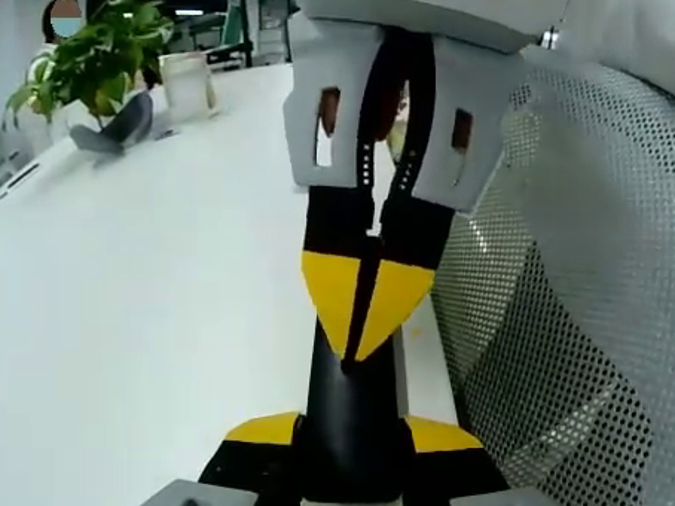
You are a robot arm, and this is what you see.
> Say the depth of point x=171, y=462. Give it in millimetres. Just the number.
106
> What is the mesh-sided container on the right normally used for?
Holding or storing items
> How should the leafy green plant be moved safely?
Lift it by its pot, not its leaves
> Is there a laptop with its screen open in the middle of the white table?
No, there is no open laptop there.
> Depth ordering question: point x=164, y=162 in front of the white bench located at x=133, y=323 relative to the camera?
No.
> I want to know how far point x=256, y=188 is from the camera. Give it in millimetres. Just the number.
293
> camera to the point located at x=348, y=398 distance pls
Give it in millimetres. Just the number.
116
